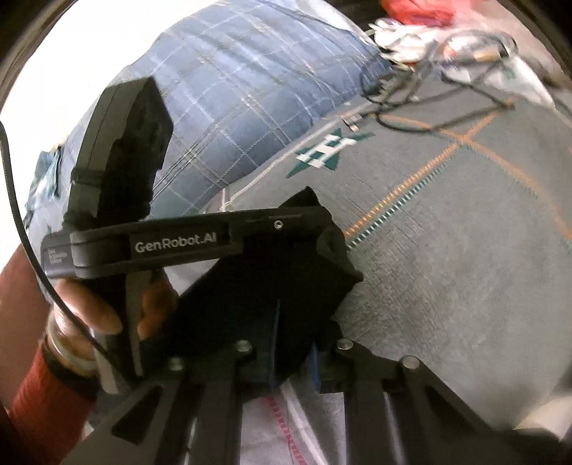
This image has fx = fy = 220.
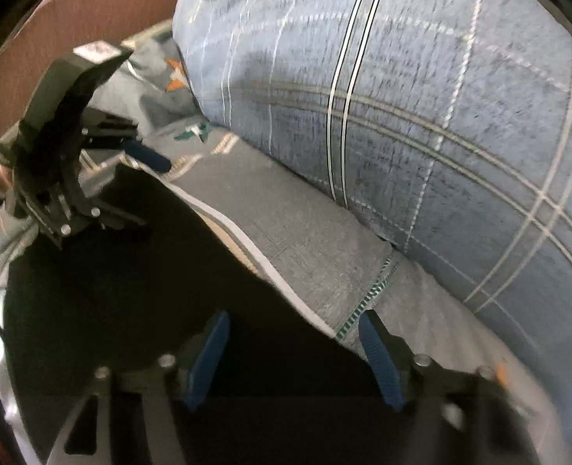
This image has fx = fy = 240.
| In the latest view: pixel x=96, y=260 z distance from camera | 14.0 centimetres |
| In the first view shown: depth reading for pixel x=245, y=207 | 26.2 centimetres |
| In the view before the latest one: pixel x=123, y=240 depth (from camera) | 6.0 centimetres |
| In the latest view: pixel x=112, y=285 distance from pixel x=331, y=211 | 18.0 centimetres |
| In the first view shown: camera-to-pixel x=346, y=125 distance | 25.5 centimetres |
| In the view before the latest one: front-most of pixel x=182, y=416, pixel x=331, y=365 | pixel x=182, y=416 |
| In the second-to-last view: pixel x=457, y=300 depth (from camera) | 8.8 centimetres |
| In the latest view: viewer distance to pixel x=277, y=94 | 19.6 centimetres |
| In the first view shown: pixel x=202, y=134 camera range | 36.5 centimetres |
